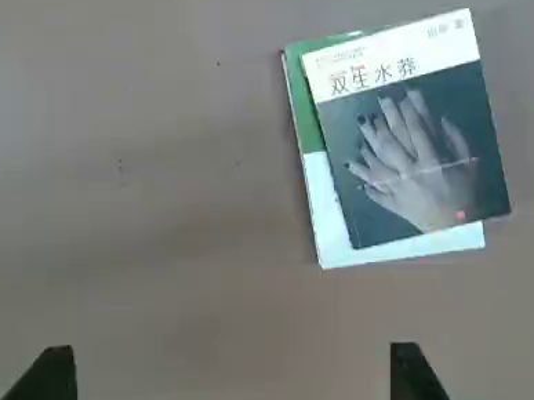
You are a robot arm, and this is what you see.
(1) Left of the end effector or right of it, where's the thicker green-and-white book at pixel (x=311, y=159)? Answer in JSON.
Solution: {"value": "right"}
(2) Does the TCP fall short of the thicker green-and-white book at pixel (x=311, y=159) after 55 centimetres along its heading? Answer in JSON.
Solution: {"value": false}
